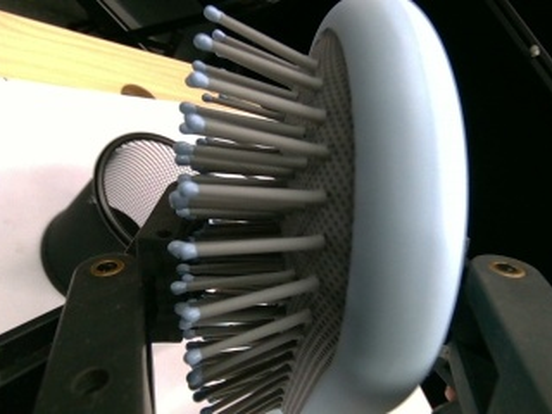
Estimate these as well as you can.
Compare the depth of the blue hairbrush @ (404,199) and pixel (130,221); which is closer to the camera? The blue hairbrush @ (404,199)
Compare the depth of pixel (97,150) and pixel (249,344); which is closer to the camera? Pixel (249,344)
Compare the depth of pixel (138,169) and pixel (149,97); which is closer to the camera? Pixel (138,169)
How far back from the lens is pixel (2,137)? Roughly 0.265 m
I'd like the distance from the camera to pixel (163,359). Roughly 0.278 m
